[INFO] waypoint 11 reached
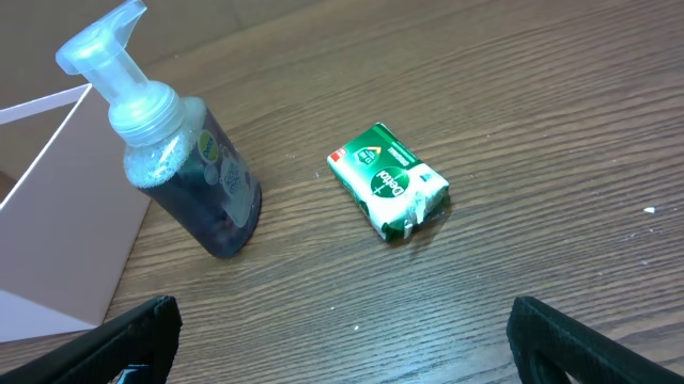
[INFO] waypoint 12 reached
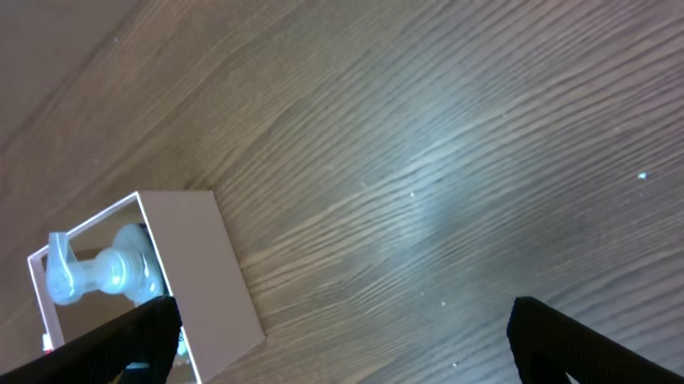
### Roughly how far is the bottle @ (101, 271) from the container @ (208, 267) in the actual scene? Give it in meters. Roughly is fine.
0.10

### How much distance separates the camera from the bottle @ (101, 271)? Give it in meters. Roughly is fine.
0.30

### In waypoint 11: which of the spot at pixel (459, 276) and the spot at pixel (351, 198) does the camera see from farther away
spot at pixel (351, 198)

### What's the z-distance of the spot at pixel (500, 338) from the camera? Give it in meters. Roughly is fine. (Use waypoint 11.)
0.19

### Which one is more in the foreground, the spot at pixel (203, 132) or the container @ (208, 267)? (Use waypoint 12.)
container @ (208, 267)

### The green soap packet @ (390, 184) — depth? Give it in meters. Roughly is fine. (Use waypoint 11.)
0.24

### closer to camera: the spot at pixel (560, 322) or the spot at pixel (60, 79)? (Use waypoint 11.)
spot at pixel (560, 322)

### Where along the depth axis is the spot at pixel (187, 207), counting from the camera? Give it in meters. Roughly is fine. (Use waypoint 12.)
0.37

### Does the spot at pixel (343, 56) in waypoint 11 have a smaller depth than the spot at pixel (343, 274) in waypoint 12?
no

